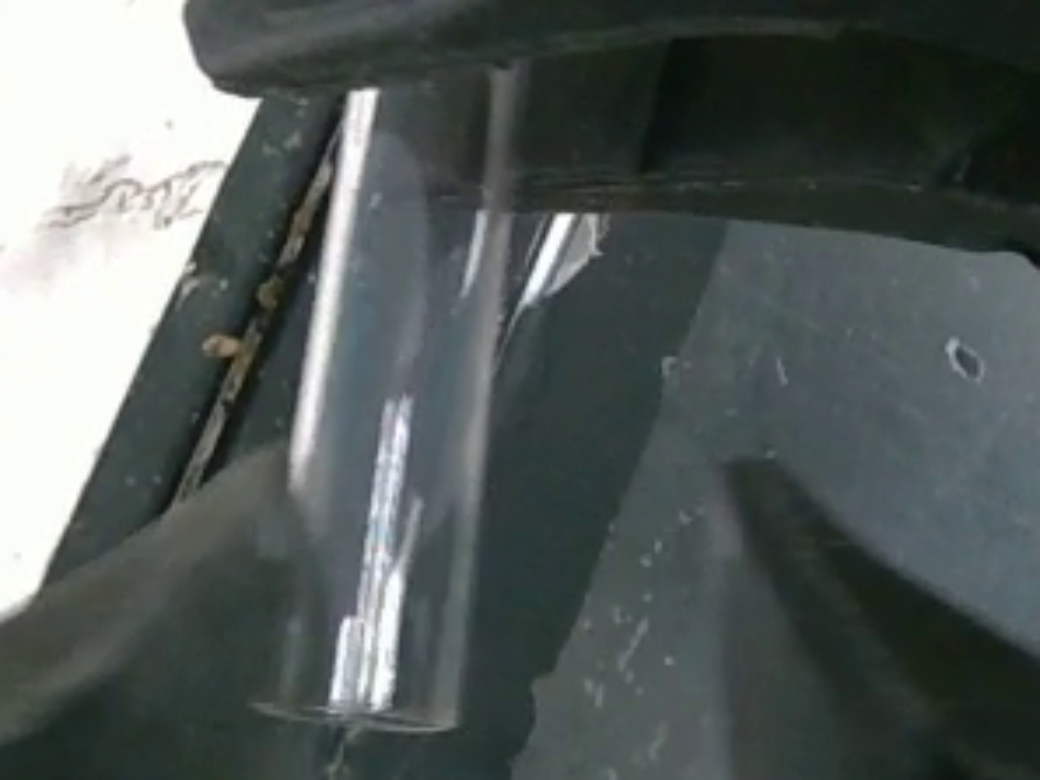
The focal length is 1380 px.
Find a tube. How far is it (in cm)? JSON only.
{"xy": [393, 407], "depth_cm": 12.7}
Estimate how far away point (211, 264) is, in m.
0.326
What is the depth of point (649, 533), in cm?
41.8
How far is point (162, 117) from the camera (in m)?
0.312
